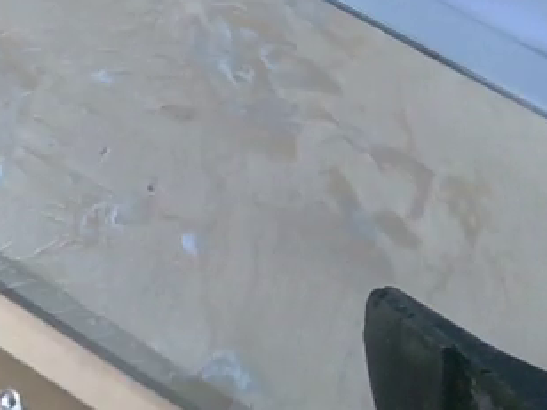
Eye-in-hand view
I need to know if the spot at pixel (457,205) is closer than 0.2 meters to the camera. nope
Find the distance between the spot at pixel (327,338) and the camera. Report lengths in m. ~0.270 meters
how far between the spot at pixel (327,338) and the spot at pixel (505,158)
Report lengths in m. ~0.095 meters
